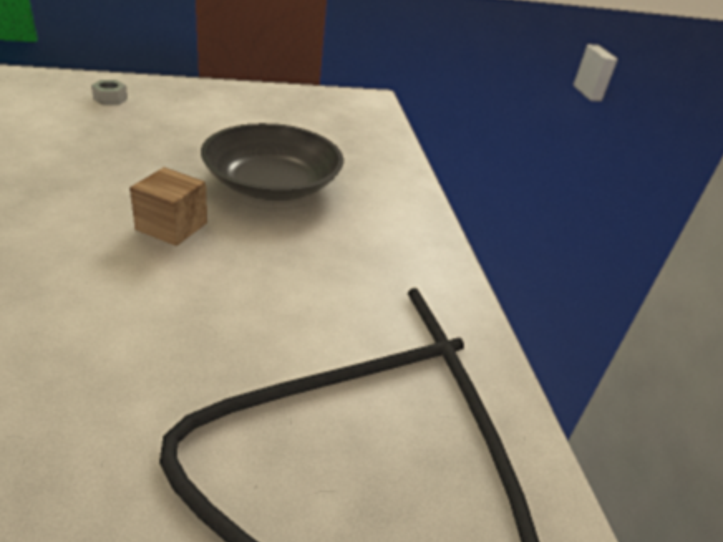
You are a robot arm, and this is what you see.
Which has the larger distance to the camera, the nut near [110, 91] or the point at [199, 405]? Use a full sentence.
Looking at the nut near [110, 91] and the point at [199, 405], the one further back is the nut near [110, 91].
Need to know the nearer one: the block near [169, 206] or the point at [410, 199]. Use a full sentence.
Of the block near [169, 206] and the point at [410, 199], the one in front from the camera's view is the block near [169, 206].
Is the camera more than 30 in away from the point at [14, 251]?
No
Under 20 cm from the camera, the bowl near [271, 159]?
No
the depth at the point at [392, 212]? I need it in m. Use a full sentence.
The camera is separated from the point at [392, 212] by 0.345 m.
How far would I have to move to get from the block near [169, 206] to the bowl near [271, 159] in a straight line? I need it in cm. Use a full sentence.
The bowl near [271, 159] lies at a distance from the block near [169, 206] of about 10.1 cm.
